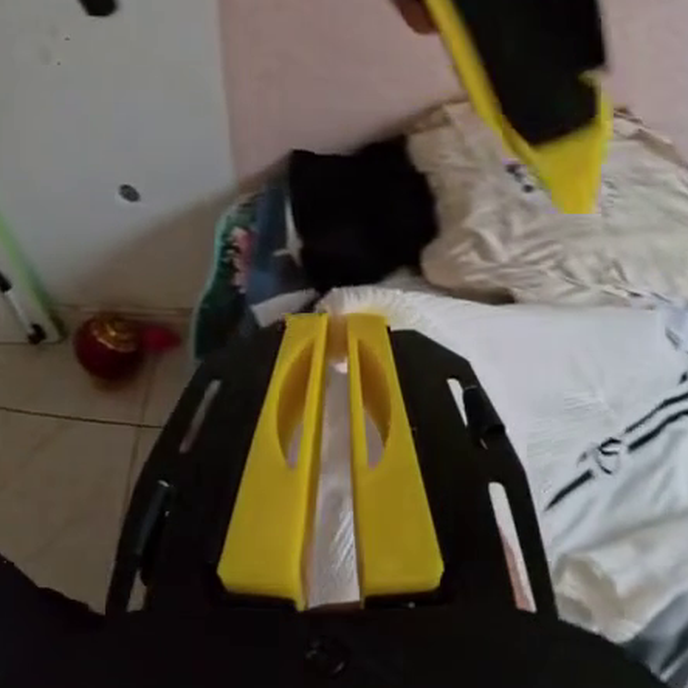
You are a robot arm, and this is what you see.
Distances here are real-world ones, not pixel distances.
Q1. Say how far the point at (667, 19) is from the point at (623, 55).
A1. Around 10.6cm

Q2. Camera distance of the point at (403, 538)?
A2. Around 6.5cm

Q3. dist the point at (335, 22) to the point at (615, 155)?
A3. Around 49.1cm

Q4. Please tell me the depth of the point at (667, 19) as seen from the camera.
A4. Around 46.1cm

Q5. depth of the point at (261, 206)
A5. Around 71.5cm

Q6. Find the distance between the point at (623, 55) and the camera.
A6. Around 53.2cm

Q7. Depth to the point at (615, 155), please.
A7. Around 56.9cm

